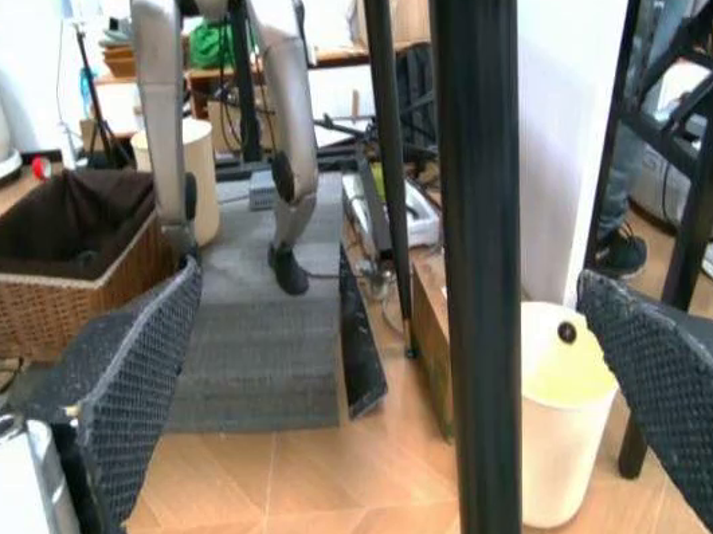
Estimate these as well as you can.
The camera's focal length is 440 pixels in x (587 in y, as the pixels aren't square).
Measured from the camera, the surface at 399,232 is 1.041 m away.
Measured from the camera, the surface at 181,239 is 1.096 m away.
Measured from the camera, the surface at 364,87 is 2.280 m away.
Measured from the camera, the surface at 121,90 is 2.164 m away.
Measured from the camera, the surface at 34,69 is 2.380 m away.
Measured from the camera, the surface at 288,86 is 0.959 m away.
